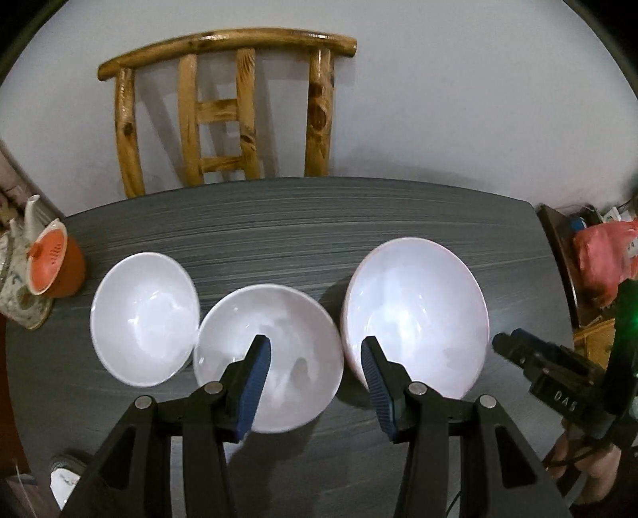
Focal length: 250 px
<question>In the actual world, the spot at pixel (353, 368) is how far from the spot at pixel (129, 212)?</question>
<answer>That's roughly 0.332m.</answer>
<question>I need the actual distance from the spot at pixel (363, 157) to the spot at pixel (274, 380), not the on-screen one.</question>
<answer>approx 0.498m</answer>
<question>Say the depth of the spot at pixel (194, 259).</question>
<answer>That's 0.252m.</answer>
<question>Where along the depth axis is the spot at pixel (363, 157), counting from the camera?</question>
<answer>That's 0.513m.</answer>
